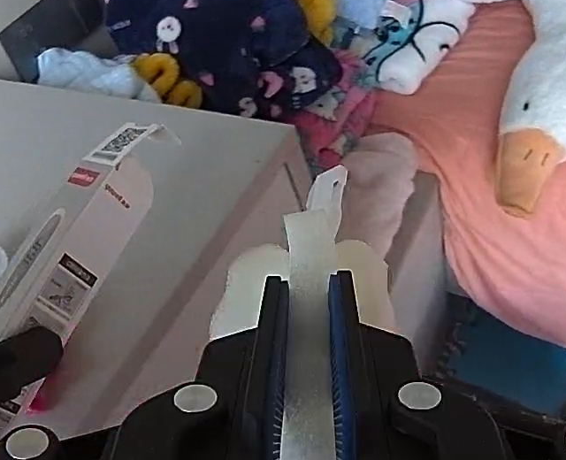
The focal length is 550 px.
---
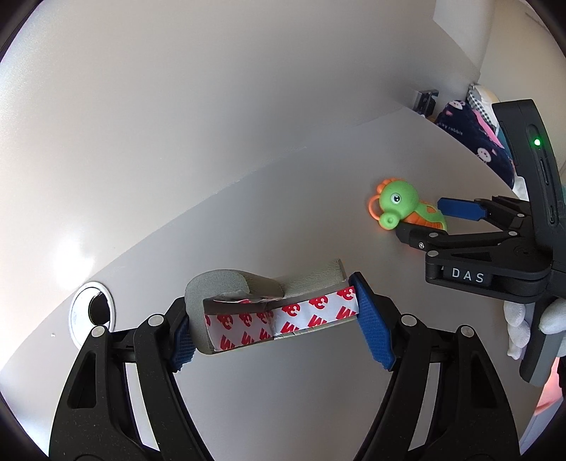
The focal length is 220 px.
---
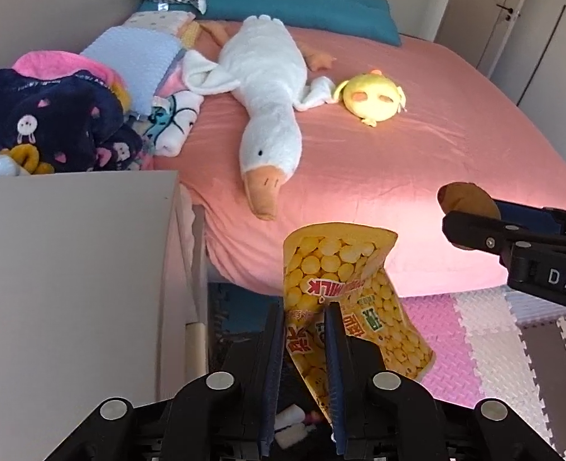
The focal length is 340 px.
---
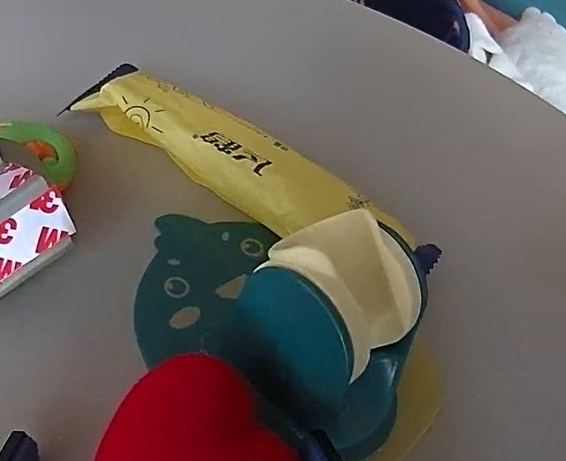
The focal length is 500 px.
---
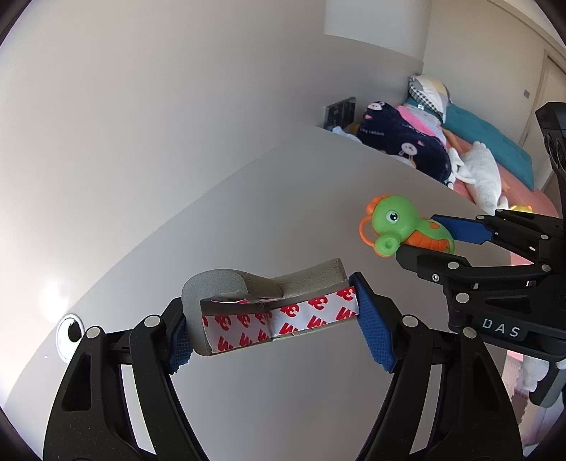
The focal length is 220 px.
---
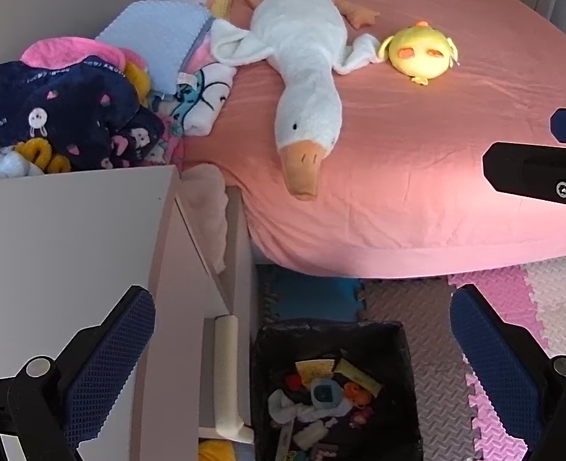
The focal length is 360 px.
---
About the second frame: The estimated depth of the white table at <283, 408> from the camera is 4 inches.
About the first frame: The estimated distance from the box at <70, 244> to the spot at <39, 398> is 7 inches.
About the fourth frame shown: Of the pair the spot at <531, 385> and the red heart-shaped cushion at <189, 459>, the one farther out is the spot at <531, 385>.
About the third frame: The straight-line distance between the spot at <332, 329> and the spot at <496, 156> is 48 inches.
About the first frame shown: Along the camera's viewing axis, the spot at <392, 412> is 3 inches out.
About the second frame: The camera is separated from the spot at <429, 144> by 11 inches.
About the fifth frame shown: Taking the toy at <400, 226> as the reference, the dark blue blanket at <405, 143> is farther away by 15 inches.
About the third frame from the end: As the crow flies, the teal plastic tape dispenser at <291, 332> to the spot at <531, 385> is 5 inches.
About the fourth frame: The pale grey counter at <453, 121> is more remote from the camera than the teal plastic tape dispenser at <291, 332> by 7 inches.
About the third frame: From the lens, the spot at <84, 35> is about 35 inches away.
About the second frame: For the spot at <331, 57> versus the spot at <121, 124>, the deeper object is the spot at <331, 57>.
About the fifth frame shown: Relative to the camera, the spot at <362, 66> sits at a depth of 19 inches.
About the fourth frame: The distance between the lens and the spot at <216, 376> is 4 inches.
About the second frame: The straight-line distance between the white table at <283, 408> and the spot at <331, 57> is 11 inches.
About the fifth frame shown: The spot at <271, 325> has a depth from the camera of 4 inches.
